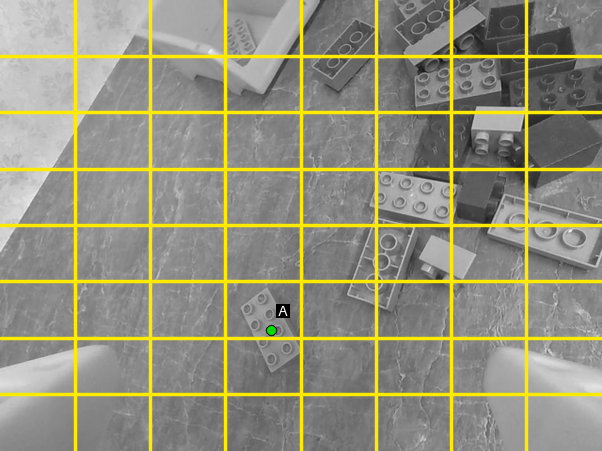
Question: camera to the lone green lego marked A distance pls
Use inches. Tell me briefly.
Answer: Looks like 12 inches.

